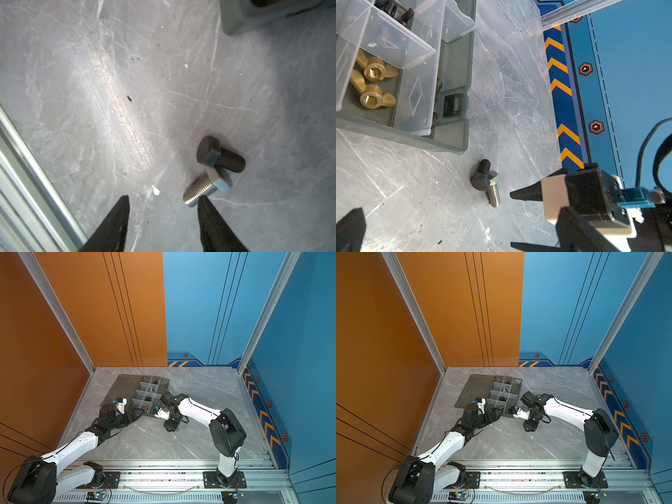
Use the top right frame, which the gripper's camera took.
I want to know how far the spot at (345, 92) is from the camera. Answer in centimeters.
Answer:
14.6
What's nearer the camera in this picture, the spot at (383, 165) or the black screw located at (481, 177)?
Answer:
spot at (383, 165)
depth of the silver screw located at (492, 194)
Answer in centimeters.
Answer:
31.8
Distance of the spot at (535, 124) from the lens, in centimeters?
Answer:
56.0
Could you estimate how far the spot at (516, 61) is from the camera, in centimeters?
Answer:
49.7
Can you tell how far the spot at (435, 234) is from the camera, in centimeters?
Answer:
22.6
